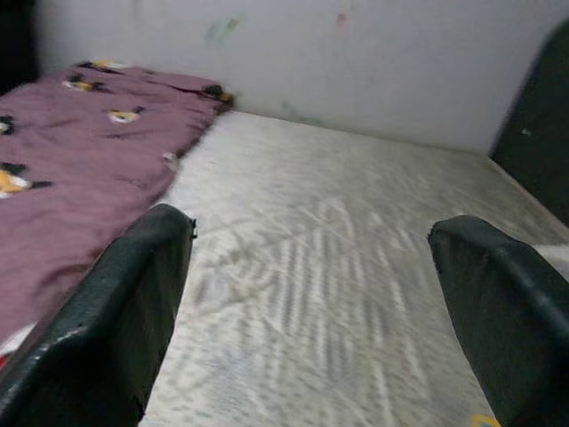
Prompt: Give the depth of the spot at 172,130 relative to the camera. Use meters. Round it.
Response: I'd say 1.05 meters.

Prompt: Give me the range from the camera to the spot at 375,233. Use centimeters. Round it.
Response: About 82 centimeters.

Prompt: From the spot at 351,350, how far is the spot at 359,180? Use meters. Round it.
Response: roughly 0.60 meters

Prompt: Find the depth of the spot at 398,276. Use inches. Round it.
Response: Somewhere near 28 inches.

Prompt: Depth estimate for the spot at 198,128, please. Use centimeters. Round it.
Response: Roughly 112 centimeters.

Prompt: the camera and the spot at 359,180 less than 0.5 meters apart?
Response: No

